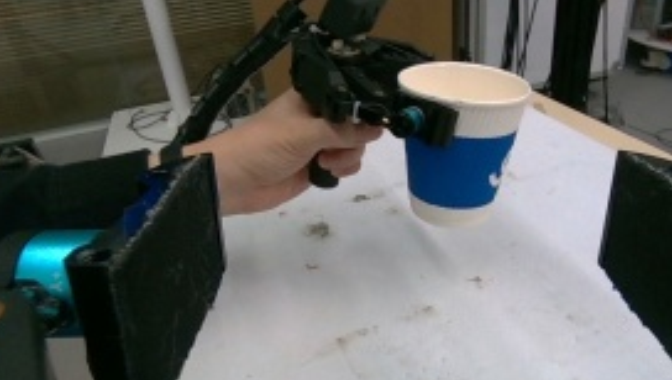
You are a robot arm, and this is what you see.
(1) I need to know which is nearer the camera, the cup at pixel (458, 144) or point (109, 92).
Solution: cup at pixel (458, 144)
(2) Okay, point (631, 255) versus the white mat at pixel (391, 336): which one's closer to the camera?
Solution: point (631, 255)
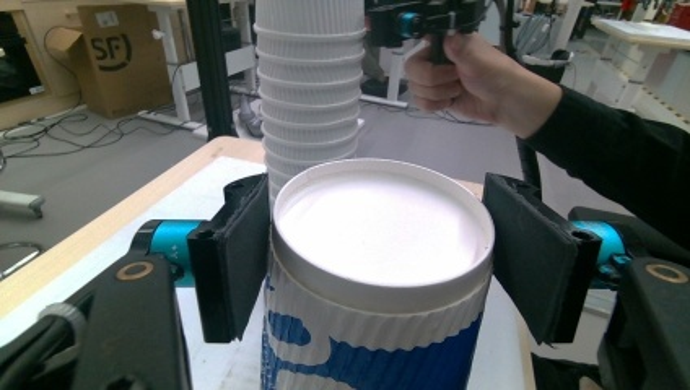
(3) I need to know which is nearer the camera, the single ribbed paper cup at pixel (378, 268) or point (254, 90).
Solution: single ribbed paper cup at pixel (378, 268)
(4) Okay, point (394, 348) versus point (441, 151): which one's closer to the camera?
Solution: point (394, 348)
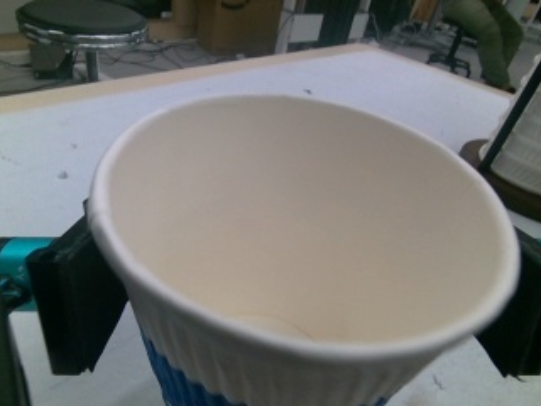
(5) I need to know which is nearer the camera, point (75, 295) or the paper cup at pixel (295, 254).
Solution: point (75, 295)
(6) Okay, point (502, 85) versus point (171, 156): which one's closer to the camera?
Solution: point (171, 156)
